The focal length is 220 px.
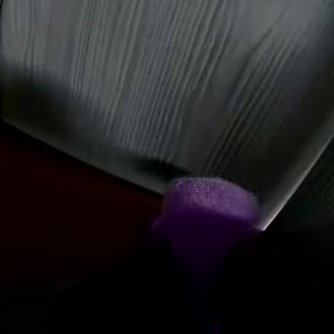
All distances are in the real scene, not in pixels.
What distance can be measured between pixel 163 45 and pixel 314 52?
0.084 m

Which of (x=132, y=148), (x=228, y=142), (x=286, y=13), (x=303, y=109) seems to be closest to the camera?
(x=286, y=13)

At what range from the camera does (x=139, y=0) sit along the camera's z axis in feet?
0.321

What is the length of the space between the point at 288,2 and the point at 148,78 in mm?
89

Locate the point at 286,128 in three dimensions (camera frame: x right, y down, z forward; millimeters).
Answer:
(71, -22, 116)

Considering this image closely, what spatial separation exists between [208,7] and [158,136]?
0.278 feet

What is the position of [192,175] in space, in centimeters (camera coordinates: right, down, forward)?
(1.8, 0.6, 15.4)

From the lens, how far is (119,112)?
0.141m

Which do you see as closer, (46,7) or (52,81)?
(46,7)

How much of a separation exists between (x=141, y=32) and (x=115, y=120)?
0.201 feet

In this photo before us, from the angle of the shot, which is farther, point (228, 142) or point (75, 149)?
point (75, 149)

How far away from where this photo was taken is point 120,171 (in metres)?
0.169

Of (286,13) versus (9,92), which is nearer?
(286,13)

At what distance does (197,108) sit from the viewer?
12.5 cm

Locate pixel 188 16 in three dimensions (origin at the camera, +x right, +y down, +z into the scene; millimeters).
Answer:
(10, -79, 97)

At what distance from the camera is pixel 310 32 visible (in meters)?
0.083

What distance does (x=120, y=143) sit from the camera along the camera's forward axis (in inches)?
6.09

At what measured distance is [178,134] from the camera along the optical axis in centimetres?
13.8

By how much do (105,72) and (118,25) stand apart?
31 millimetres

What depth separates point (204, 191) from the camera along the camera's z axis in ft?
0.315

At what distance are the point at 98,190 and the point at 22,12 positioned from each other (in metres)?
0.136

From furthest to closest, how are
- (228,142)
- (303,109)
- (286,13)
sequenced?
1. (228,142)
2. (303,109)
3. (286,13)

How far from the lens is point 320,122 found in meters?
0.107
